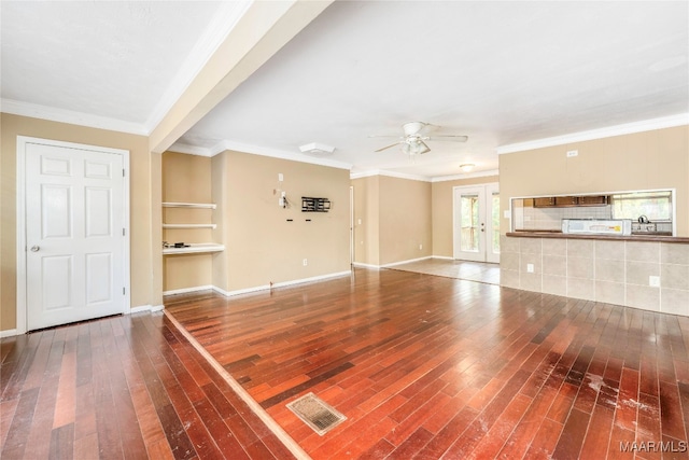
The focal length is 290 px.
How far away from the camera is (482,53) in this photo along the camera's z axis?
7.55 feet

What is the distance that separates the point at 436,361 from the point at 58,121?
4859 millimetres

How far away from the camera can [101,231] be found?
12.1 feet

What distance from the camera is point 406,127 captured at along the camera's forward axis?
386 cm

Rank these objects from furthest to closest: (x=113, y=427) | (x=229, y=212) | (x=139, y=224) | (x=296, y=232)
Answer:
(x=296, y=232) → (x=229, y=212) → (x=139, y=224) → (x=113, y=427)

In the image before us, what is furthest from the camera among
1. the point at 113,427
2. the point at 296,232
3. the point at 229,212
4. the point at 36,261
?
the point at 296,232

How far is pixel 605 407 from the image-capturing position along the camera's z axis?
1890 mm

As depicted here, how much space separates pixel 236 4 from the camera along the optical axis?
174 cm

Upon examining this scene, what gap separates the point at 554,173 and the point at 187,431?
18.5 ft

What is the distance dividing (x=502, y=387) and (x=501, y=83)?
2.66 metres

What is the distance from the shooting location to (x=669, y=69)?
2564 mm

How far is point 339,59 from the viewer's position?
93.4 inches

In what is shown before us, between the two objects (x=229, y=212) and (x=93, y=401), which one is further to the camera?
(x=229, y=212)

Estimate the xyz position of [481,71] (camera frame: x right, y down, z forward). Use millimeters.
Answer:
(1214, -1400, 2574)

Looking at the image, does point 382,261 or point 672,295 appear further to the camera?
point 382,261

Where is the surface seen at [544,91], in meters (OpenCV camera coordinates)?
(2.03, -1.41, 2.96)

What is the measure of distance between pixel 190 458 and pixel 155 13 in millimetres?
2614

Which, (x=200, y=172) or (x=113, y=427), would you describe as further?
(x=200, y=172)

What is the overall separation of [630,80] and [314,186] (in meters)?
4.60

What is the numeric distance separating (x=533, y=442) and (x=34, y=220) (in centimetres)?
499

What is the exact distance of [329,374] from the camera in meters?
2.34

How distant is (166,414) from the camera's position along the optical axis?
1.88m

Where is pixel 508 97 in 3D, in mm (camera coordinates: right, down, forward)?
(1747, -1409, 3098)
